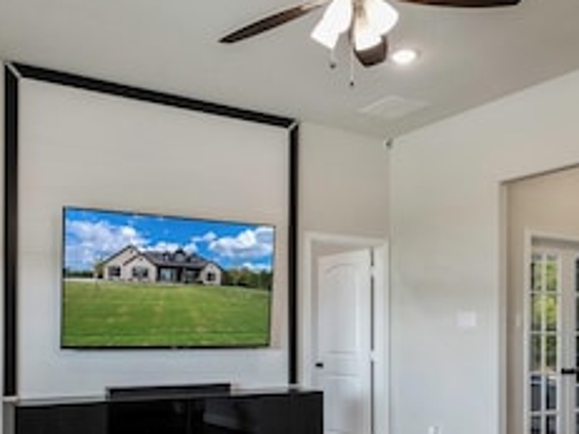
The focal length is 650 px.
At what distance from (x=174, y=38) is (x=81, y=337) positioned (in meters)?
1.90

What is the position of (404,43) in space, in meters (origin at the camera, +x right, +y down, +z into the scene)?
(0.63, -0.92, 3.98)

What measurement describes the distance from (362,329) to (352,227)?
3.26ft

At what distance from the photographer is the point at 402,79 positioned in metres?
4.50

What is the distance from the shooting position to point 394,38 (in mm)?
3933

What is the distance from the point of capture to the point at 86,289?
13.6 ft

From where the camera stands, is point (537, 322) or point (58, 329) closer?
point (58, 329)

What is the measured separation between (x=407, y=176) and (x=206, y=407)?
2628mm

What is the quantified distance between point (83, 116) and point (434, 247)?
281cm

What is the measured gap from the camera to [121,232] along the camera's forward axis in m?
4.29

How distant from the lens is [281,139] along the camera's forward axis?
5216 millimetres

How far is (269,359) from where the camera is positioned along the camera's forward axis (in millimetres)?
4839

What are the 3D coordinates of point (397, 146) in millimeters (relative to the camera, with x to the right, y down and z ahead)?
(888, -532, 5792)

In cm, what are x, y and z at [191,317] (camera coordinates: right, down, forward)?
(-70, 72, 448)

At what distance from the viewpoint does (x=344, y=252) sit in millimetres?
6231

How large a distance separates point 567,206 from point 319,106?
2198mm

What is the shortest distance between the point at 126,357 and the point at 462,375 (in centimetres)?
249

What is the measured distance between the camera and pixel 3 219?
398 centimetres

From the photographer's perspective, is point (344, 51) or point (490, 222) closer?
point (344, 51)

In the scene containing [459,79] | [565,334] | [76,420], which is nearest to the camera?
[76,420]

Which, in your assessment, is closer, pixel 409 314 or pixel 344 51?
pixel 344 51

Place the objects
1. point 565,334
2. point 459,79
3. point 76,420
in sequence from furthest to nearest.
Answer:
point 565,334 → point 459,79 → point 76,420

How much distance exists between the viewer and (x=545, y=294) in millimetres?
5313
